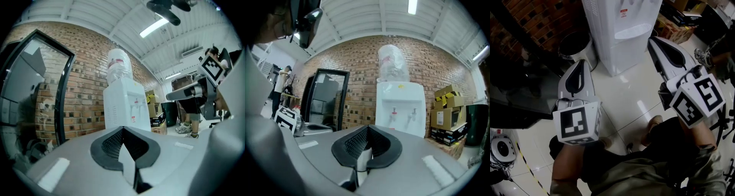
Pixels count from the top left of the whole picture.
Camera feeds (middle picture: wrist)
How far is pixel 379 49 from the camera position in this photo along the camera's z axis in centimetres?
91.6

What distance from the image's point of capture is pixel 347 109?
2.550 ft

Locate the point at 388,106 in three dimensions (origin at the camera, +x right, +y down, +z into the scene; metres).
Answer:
(0.113, 0.052, 0.308)

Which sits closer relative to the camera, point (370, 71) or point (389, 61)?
point (389, 61)

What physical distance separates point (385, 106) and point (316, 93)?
650 millimetres

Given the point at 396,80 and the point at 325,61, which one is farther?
the point at 325,61

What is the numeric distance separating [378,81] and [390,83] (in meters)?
0.115

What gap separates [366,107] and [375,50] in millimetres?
1049

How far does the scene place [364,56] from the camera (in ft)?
3.053

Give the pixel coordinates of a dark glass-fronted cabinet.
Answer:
(328, 99)

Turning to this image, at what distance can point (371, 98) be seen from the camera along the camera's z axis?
2.445 feet

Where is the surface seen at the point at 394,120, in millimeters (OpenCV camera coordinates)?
(127, 117, 256)

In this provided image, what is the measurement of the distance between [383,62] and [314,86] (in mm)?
700

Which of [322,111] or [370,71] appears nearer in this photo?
[322,111]

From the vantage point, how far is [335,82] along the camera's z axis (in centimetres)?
53.9

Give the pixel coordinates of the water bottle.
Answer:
[390, 63]

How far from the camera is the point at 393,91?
297 mm

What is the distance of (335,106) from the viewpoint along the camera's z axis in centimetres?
49.4

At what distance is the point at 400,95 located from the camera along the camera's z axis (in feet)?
0.936
